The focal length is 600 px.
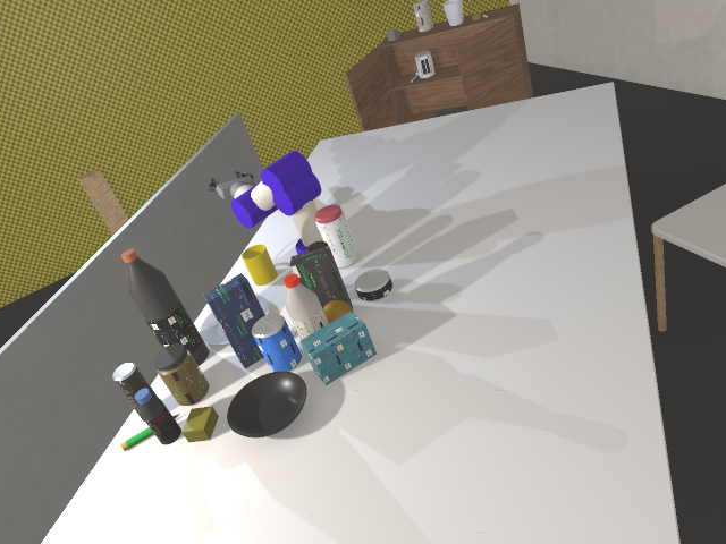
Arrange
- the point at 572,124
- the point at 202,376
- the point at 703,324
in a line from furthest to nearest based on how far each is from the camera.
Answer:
1. the point at 703,324
2. the point at 572,124
3. the point at 202,376

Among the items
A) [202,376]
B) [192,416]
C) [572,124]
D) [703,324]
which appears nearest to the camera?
[192,416]

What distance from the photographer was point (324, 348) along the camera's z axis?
115.8 centimetres

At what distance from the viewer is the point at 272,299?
4.950 feet

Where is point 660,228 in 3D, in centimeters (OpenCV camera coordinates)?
(97.5, -14.3, 204.4)

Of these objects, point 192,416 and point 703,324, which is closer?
point 192,416

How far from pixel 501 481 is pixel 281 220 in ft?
3.799

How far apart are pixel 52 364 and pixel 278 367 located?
0.640m

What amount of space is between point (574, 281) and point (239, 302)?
682 mm

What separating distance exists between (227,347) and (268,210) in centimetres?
40.3

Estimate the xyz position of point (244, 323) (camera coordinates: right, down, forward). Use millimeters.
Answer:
(-254, 111, 1269)

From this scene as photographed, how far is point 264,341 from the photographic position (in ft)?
3.969

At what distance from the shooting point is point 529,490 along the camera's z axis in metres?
0.891

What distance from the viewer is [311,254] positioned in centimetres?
128.9

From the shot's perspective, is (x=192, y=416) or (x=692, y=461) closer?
(x=192, y=416)

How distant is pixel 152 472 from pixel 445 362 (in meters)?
0.603

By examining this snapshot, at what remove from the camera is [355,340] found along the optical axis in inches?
46.71

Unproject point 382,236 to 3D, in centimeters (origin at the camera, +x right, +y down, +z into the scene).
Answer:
(5.2, -9.5, 160.1)

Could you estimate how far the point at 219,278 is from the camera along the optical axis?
84.52 inches

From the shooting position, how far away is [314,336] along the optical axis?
3.930 feet

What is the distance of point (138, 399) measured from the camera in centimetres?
112.8

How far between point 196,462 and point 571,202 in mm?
1028
